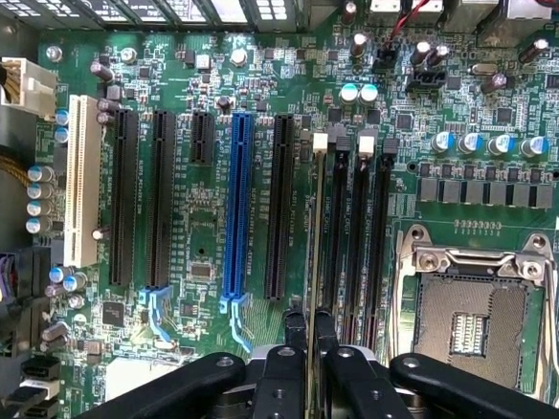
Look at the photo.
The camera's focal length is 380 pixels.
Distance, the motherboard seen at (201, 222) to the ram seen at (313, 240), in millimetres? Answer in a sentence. Measured point to point, the motherboard seen at (201, 222) and the ram seen at (313, 240) are 58mm apart.
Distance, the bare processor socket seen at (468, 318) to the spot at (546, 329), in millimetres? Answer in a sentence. Measured point to point, the bare processor socket seen at (468, 318) and the spot at (546, 329) are 37mm apart.
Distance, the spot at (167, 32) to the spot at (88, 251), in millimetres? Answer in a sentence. Measured point to point, the spot at (167, 32) and the spot at (88, 251) are 120mm apart.
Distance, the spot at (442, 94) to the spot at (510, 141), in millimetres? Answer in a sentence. Measured point to point, the spot at (442, 94) and the spot at (510, 141) are 37mm apart.
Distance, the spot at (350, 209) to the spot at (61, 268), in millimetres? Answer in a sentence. Measured point to point, the spot at (350, 209) and the spot at (61, 268) are 154mm apart.
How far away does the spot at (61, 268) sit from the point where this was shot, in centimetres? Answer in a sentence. The distance between the lens and the spot at (61, 268) is 19.6cm.
